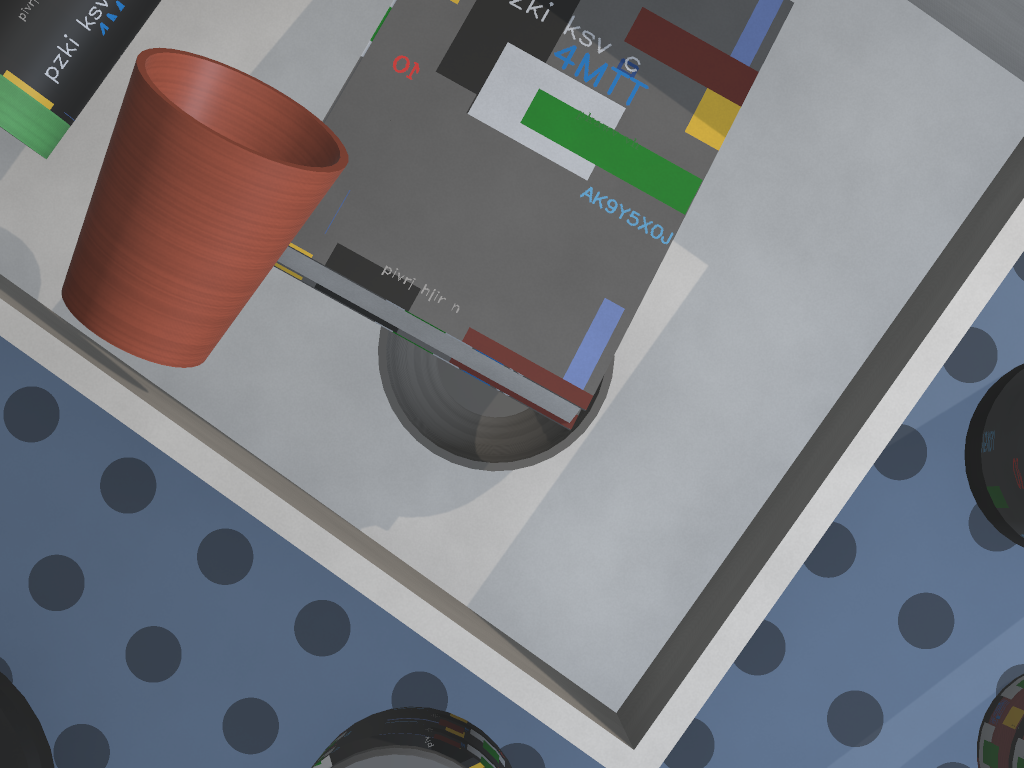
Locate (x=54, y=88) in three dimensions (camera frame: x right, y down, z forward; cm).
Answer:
(-16.3, -10.5, 105.0)

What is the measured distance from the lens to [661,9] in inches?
42.08

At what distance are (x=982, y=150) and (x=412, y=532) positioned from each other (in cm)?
25.7

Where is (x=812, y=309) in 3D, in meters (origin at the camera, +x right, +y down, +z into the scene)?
(0.112, -0.028, 1.102)

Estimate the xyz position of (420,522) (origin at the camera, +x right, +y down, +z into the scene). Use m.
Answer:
(-0.034, 0.052, 1.099)

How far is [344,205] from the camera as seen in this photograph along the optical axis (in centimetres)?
101.1

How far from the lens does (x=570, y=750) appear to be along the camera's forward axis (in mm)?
1099

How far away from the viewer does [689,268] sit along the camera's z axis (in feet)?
3.619

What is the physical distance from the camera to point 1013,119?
110.5 cm

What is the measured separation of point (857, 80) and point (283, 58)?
21.5cm

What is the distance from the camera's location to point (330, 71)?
3.629 ft

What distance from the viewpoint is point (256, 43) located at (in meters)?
1.107

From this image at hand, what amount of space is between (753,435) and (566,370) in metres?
0.118

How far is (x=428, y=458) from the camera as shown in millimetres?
1100

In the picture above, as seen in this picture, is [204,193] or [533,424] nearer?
[204,193]

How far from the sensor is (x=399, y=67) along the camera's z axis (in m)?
1.035

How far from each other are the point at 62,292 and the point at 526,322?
0.158m

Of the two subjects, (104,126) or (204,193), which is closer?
(204,193)

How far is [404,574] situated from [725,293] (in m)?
0.180

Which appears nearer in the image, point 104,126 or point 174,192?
point 174,192

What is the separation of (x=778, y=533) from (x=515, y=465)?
135mm
